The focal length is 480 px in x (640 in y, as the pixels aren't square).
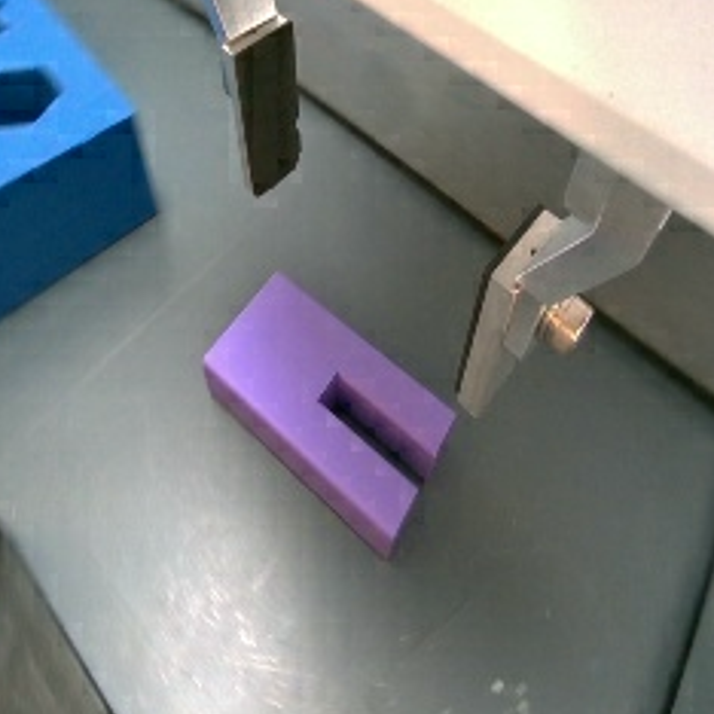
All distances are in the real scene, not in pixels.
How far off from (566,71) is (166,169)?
27.1 centimetres

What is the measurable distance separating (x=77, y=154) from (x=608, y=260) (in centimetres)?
23.1

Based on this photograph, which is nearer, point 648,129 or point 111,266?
point 648,129

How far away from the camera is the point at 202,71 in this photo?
0.338m

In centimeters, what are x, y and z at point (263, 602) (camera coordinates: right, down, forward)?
(-3.6, 7.2, 18.4)

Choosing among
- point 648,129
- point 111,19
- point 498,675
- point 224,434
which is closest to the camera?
point 648,129

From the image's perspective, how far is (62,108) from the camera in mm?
230

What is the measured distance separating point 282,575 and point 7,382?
0.487 feet

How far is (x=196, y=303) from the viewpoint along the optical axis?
246 mm

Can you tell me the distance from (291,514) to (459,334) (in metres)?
0.111

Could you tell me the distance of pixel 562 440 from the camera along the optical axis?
22.7 centimetres

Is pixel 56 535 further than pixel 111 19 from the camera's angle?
No

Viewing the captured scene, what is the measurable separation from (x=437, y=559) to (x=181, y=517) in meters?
0.107

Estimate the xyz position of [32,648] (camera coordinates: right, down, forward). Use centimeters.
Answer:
(-11.5, 7.8, 16.4)

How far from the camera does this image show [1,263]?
22.0 centimetres

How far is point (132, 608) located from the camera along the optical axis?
17.9cm

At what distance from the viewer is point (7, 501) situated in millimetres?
193

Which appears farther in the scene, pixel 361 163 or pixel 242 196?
pixel 361 163

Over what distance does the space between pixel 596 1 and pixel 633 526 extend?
0.629ft

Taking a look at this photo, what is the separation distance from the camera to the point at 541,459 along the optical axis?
0.726 ft

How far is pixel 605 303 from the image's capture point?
0.825ft

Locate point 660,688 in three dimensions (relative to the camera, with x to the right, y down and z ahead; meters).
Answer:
(0.115, 0.094, 0.182)

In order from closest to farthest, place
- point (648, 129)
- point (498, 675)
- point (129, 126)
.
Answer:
point (648, 129), point (498, 675), point (129, 126)
